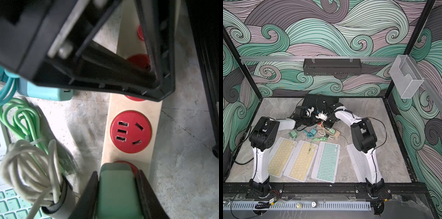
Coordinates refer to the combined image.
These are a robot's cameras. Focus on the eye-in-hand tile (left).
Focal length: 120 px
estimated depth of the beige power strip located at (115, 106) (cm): 10.8
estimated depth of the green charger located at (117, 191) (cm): 7.7
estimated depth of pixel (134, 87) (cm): 7.2
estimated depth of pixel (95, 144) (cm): 14.6
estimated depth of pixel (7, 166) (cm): 8.6
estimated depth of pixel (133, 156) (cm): 11.2
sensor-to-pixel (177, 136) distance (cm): 13.6
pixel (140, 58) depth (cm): 10.1
